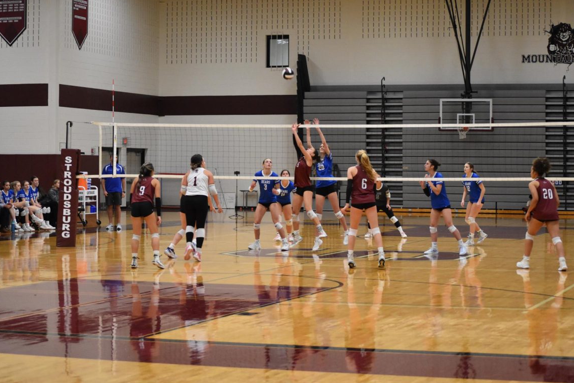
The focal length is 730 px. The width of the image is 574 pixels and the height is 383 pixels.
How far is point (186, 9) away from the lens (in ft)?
92.5

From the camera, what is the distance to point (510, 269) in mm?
11119

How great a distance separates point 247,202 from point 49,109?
26.9 feet

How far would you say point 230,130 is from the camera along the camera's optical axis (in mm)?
27651

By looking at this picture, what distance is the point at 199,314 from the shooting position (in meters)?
7.48

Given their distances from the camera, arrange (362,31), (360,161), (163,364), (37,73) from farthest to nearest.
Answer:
1. (362,31)
2. (37,73)
3. (360,161)
4. (163,364)

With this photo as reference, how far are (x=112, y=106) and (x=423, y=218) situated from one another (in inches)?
450

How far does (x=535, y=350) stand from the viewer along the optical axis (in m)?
5.89

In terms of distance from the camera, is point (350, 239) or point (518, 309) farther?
point (350, 239)

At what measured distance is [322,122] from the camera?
1036 inches

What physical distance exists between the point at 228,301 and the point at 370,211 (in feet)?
12.3

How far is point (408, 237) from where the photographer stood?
54.6 feet

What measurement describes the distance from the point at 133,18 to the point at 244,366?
2324cm

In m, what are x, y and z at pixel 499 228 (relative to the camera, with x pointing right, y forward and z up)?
(5.74, 19.60, -0.99)

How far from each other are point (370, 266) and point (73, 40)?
15900 millimetres

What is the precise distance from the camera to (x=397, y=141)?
85.1ft

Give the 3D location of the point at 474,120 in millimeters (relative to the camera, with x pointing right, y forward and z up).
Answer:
(6372, 24695, 2427)

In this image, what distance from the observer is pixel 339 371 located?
529 centimetres

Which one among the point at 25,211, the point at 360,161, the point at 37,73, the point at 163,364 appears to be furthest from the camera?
the point at 37,73

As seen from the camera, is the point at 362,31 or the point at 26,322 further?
the point at 362,31

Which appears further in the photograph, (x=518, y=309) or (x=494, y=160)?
(x=494, y=160)

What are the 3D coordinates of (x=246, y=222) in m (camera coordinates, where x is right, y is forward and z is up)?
(-1.19, 21.33, -0.92)

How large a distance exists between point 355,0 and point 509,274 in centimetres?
1844
